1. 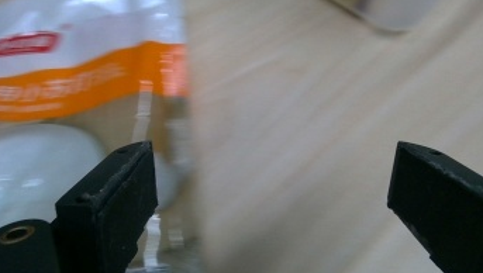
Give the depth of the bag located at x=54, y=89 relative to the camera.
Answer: 18 centimetres
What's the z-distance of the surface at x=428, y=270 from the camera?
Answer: 15 centimetres
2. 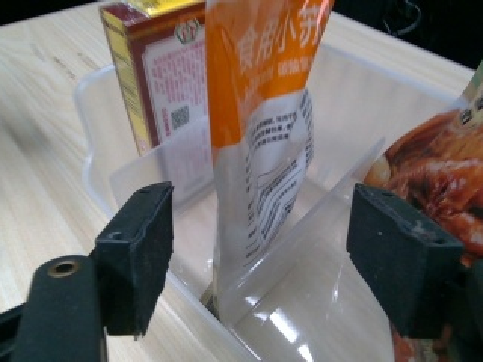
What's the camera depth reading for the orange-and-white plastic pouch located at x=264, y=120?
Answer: 12 centimetres
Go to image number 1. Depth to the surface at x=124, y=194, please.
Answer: 7 centimetres
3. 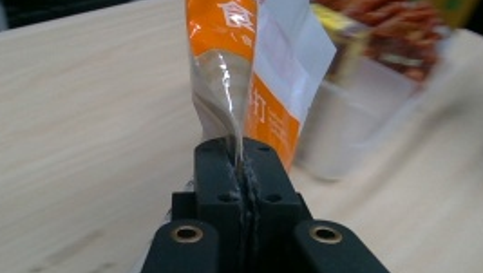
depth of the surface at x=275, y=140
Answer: 15 centimetres
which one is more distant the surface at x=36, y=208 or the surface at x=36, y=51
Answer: The surface at x=36, y=51
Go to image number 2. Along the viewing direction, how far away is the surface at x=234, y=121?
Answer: 9 centimetres
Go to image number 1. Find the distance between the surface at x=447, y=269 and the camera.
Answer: 7 centimetres
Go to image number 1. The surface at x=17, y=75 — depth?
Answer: 19 centimetres
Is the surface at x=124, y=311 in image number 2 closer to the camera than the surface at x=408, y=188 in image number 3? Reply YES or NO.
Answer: YES
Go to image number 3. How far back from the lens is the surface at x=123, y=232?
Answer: 27 centimetres
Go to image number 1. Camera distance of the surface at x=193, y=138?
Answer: 18 centimetres
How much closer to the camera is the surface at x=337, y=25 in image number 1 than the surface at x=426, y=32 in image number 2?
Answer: 124 centimetres
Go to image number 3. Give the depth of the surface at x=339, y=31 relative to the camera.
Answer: 27 centimetres
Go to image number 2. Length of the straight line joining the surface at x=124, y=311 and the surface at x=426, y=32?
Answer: 177 centimetres
